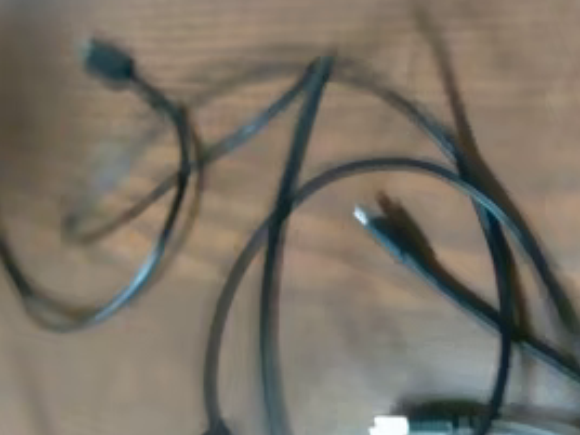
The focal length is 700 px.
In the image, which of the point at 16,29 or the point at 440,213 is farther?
the point at 16,29

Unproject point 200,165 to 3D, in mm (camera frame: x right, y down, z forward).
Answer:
(-39, -24, 332)

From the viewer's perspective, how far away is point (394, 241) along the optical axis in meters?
0.267

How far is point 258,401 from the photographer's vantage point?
0.295m

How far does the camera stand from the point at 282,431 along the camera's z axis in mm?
286

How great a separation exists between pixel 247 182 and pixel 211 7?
0.090 meters

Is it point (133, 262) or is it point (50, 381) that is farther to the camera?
point (50, 381)

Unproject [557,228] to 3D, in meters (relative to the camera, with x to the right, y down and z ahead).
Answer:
(0.092, 0.004, 0.231)

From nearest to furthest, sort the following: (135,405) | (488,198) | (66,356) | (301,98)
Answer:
(488,198) → (301,98) → (135,405) → (66,356)

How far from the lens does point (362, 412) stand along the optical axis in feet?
0.872

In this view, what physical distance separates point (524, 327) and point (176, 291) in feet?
0.536

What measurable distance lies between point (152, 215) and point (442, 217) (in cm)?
14.9

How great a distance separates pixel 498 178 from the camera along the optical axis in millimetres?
246

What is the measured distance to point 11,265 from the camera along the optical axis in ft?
1.318

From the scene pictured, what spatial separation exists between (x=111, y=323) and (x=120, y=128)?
9.6 cm

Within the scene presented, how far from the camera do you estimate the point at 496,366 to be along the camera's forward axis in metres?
0.237

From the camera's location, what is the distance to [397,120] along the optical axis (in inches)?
10.82

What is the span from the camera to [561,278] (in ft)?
0.748

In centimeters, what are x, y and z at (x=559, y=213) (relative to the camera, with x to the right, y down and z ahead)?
(9.3, -0.2, 23.2)

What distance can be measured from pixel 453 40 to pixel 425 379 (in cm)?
12.9

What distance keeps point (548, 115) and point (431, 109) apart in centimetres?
4.6

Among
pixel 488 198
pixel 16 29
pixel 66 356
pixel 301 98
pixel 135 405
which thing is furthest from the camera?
pixel 16 29

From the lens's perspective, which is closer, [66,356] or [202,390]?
[202,390]
